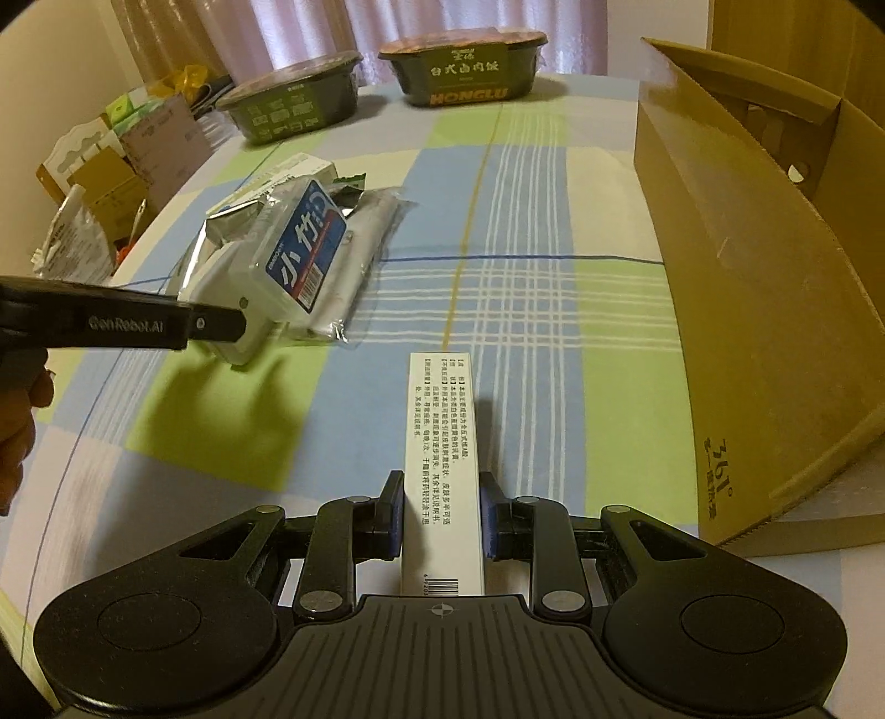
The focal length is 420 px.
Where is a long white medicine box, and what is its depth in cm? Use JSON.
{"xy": [441, 443], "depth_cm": 13.3}
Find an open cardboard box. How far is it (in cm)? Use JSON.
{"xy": [747, 288], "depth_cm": 12.1}
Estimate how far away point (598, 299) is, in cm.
23.6
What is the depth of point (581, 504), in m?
0.17
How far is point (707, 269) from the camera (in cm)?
16.3
